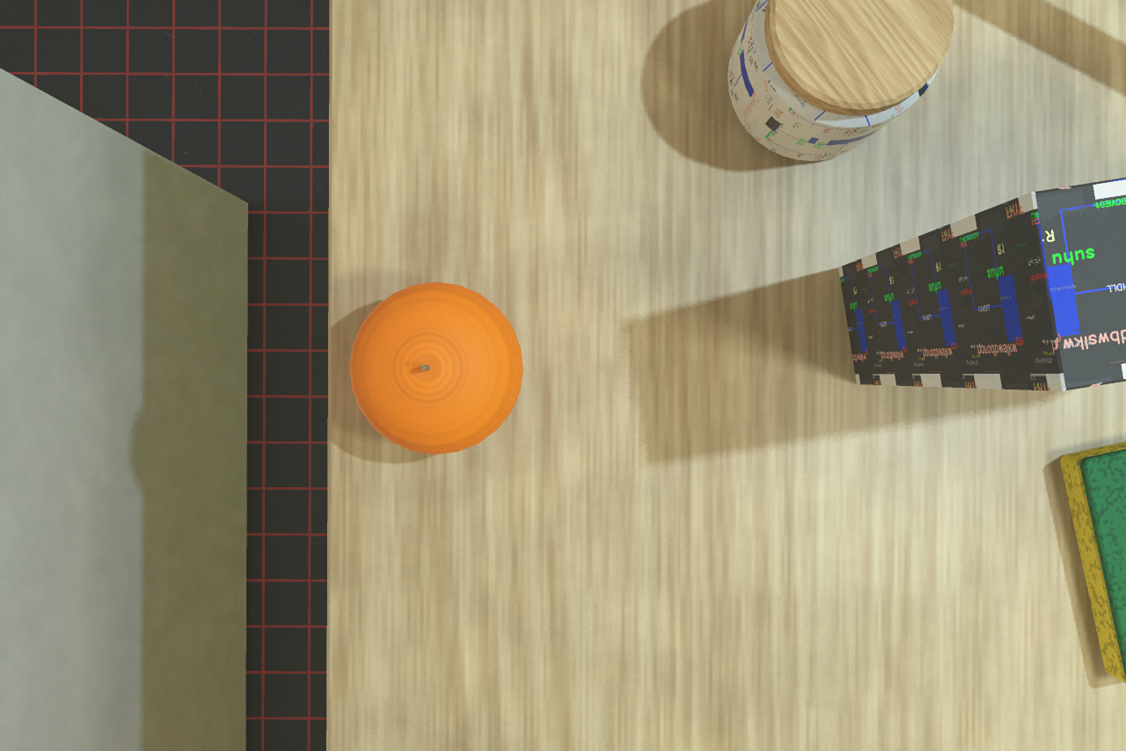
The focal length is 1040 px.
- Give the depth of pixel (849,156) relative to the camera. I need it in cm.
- About 53.5 cm.
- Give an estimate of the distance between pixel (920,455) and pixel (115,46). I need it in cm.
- About 111.9 cm.
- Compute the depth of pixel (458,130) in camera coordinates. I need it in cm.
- About 53.5 cm.
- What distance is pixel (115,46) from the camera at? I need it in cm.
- About 126.5 cm.
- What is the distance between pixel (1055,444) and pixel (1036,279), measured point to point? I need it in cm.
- About 24.9 cm.
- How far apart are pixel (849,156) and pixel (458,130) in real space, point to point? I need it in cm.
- About 20.0 cm.
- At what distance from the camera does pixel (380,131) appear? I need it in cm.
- About 53.5 cm.
